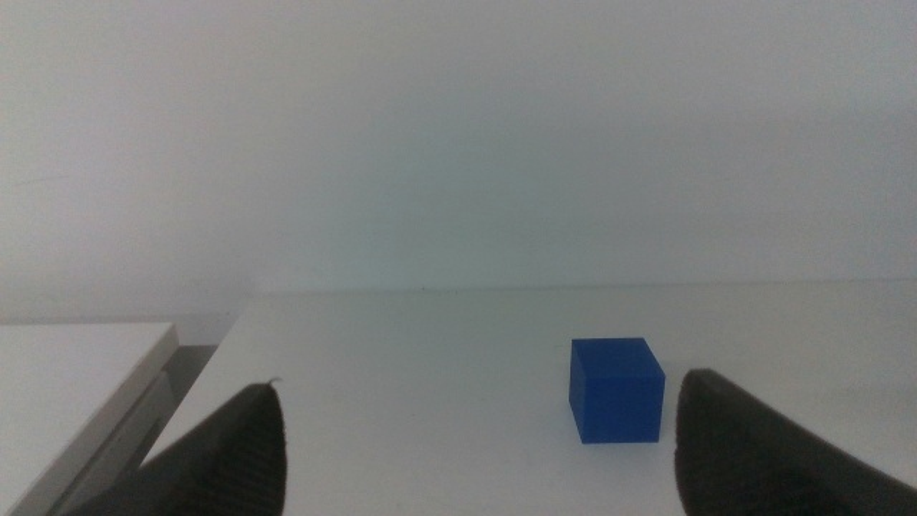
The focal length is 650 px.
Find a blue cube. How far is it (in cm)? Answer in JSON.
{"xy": [618, 390], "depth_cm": 41.3}
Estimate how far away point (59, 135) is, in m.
0.601
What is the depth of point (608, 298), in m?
0.630
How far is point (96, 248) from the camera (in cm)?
64.4
